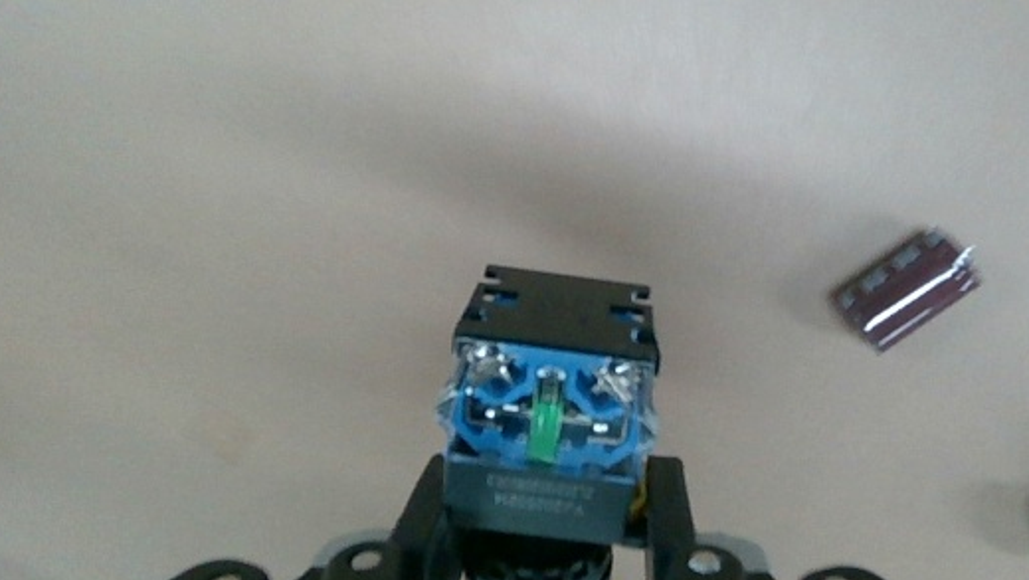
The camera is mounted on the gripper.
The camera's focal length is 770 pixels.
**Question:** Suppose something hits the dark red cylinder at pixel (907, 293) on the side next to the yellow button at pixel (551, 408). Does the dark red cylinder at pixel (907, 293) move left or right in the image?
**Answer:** right

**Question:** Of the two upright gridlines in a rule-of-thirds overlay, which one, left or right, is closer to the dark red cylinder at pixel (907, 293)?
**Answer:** right

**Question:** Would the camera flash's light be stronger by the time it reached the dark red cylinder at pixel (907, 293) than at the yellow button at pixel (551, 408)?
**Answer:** no

